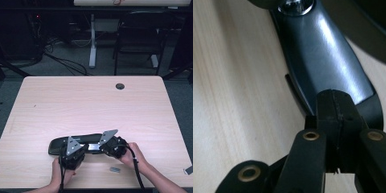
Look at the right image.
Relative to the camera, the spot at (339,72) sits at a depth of 12.1 centimeters.
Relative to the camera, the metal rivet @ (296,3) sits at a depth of 13.7 centimeters.
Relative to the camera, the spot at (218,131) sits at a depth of 12.7 centimeters.
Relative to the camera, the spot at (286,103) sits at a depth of 13.1 centimeters.
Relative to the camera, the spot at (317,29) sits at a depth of 13.2 centimeters.
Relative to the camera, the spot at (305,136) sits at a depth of 6.7 centimeters.
